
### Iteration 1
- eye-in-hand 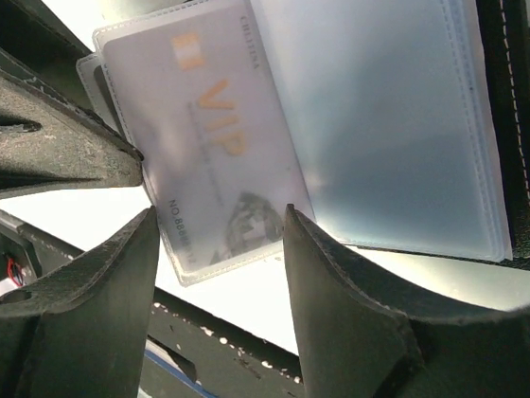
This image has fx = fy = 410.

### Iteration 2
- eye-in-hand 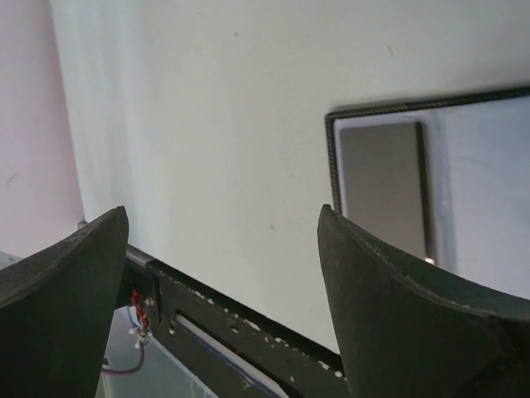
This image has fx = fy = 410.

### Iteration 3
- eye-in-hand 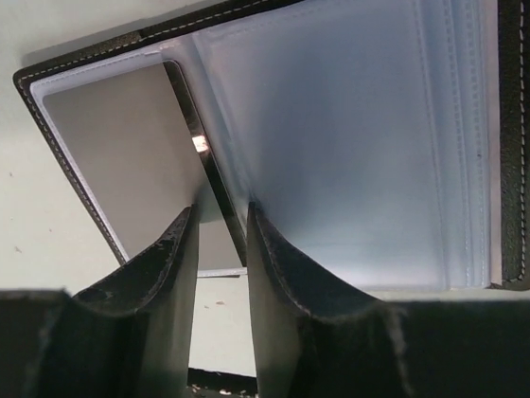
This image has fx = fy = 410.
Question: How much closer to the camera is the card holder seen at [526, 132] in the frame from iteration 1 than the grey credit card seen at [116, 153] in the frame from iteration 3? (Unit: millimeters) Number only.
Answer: 52

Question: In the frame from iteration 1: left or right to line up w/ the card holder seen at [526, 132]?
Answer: right

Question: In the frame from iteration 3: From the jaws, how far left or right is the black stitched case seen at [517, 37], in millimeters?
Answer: right by 71

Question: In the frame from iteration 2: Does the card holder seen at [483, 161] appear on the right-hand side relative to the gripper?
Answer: Yes.

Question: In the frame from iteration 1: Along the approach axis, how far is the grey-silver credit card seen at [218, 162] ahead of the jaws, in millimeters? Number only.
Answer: 11

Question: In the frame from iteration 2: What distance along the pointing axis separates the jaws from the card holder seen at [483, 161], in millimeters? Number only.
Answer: 46

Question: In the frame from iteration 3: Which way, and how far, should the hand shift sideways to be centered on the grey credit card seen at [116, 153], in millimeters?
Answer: left by 39

